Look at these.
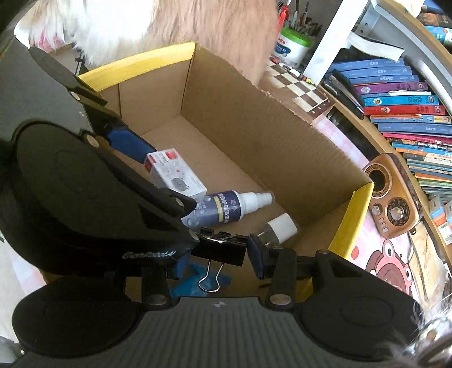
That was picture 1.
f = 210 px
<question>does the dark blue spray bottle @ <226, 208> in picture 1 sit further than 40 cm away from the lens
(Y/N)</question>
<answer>N</answer>
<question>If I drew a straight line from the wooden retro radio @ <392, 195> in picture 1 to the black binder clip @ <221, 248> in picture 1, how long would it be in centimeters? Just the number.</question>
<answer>30.5</answer>
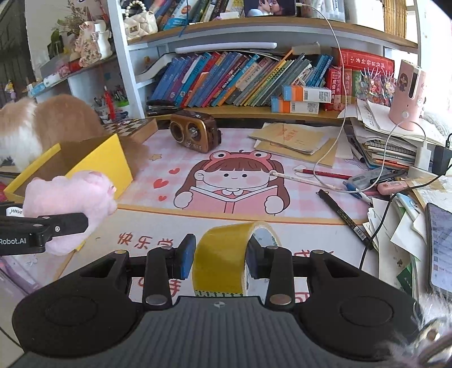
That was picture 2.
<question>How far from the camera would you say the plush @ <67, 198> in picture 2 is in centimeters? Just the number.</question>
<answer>15.6</answer>
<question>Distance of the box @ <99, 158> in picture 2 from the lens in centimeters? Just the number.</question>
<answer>34.3</answer>
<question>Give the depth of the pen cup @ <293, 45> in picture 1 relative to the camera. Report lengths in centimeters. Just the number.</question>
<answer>41.9</answer>
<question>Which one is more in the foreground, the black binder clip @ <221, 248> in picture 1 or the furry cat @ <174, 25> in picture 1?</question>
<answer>black binder clip</answer>
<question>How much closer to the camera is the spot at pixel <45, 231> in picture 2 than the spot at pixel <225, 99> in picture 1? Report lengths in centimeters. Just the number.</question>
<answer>10.1</answer>
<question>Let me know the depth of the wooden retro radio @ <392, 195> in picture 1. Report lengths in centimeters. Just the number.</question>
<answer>25.3</answer>
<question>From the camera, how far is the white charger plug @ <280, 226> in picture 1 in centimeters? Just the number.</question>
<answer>21.2</answer>
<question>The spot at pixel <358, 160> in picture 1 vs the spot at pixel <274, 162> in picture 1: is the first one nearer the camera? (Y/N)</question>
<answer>N</answer>
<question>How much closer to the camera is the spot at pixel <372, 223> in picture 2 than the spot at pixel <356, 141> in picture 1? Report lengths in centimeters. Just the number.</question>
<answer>16.3</answer>
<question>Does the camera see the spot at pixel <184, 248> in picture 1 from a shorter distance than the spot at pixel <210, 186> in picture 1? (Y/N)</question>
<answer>Y</answer>
